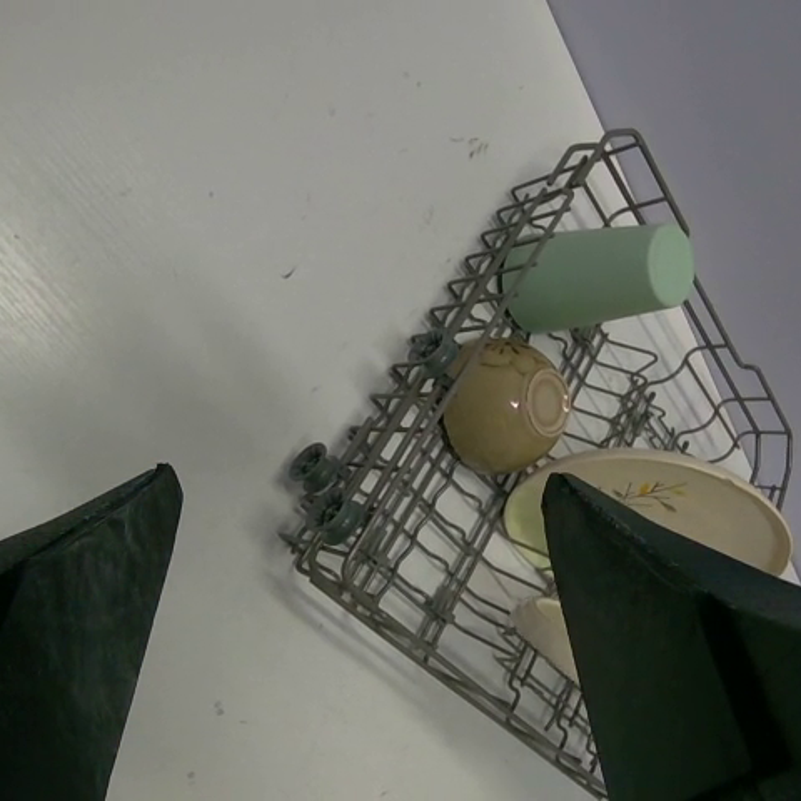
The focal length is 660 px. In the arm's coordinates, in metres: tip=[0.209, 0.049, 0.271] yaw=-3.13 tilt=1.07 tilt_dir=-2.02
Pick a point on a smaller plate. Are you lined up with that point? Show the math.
Smaller plate: pixel (685, 493)
Spot straight below the gripper: (74, 442)
Offset right in the image: about 0.366 m
Offset up in the image: about -0.036 m
Image right, in the arm's axes = (cos(yaw), sin(yaw)) = (cos(-3.13), sin(-3.13)) = (-1.000, -0.012)
Image up, in the arm's axes = (-sin(yaw), cos(yaw)) = (0.012, -1.000)
Move = offset right * image right + offset up * image up = 0.366 * (-1.000, -0.012) + (-0.036) * (0.012, -1.000) = (-0.366, 0.032) m
New position = tip + move = (0.209, 0.049) + (-0.366, 0.032) = (-0.157, 0.081) m
Length of the move = sqrt((-0.366)^2 + 0.032^2) = 0.367 m
Lined up (within 0.02 m)? 0.367 >= 0.02, so no
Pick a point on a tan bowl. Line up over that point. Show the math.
Tan bowl: pixel (504, 418)
Spot straight below the gripper: (74, 442)
Offset right in the image: about 0.277 m
Offset up in the image: about 0.016 m
Image right, in the arm's axes = (cos(yaw), sin(yaw)) = (cos(-3.13), sin(-3.13)) = (-1.000, -0.012)
Image up, in the arm's axes = (-sin(yaw), cos(yaw)) = (0.012, -1.000)
Move = offset right * image right + offset up * image up = 0.277 * (-1.000, -0.012) + 0.016 * (0.012, -1.000) = (-0.277, -0.019) m
New position = tip + move = (0.209, 0.049) + (-0.277, -0.019) = (-0.068, 0.030) m
Length of the move = sqrt((-0.277)^2 + (-0.019)^2) = 0.278 m
Lined up before moving (within 0.02 m)? 0.278 >= 0.02, so no
